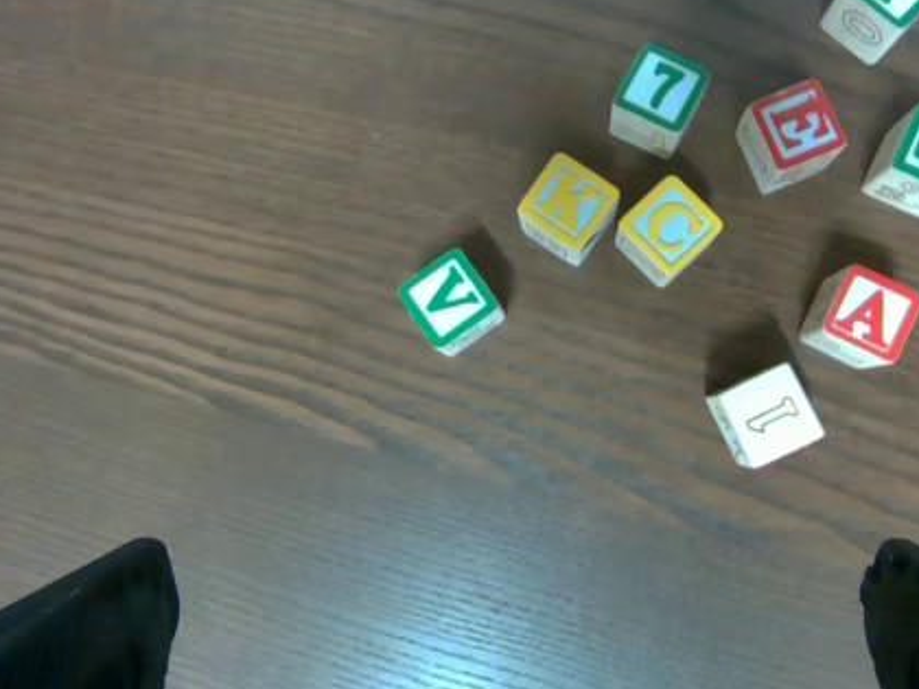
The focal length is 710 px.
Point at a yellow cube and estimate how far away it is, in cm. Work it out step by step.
Location: (670, 228)
Endpoints: (638, 203), (694, 259)
Size in pixels = sqrt((694 - 638)^2 + (259 - 203)^2) = 79 px
Real size: about 3.0 cm
Distance = focal length * real size / size in pixels = 710 * 3.0 / 79 = 27.0 cm
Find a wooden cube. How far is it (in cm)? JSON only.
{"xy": [793, 136], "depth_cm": 27.3}
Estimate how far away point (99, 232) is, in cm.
32.4
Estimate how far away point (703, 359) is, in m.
0.295
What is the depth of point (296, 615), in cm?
29.6
